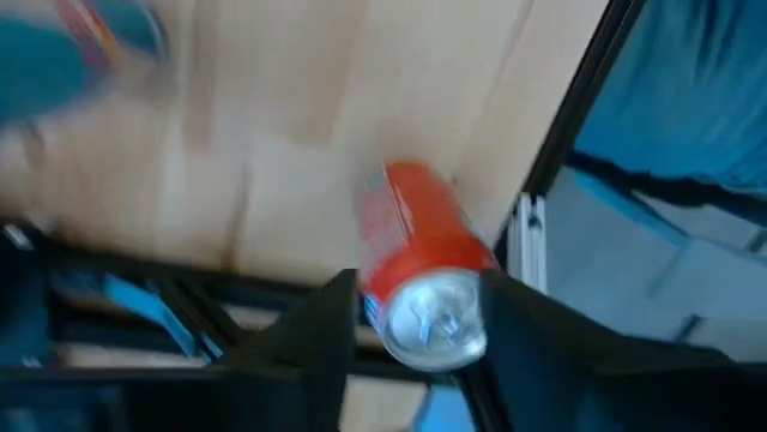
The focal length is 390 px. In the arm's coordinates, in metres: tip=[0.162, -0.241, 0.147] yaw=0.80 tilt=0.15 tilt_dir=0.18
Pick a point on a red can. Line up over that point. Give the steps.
Red can: pixel (422, 279)
Where the gripper would land: (371, 146)
Error right in the picture ~ 0.009 m
Error up in the picture ~ -0.023 m
Picture right, in the arm's axes = (cos(yaw), sin(yaw)) = (cos(0.80), sin(0.80)) = (0.697, 0.717)
Picture up, in the arm's axes = (-sin(yaw), cos(yaw)) = (-0.717, 0.697)
Move = error right * picture right + error up * picture up = 0.009 * (0.697, 0.717) + (-0.023) * (-0.717, 0.697) = (0.023, -0.010) m
Target = tip + move = (0.162, -0.241) + (0.023, -0.010) = (0.185, -0.251) m
Distance to move = sqrt(0.023**2 + (-0.010)**2) = 0.025 m
Lined up to begin with (within 0.02 m)? 0.025 >= 0.02, so no
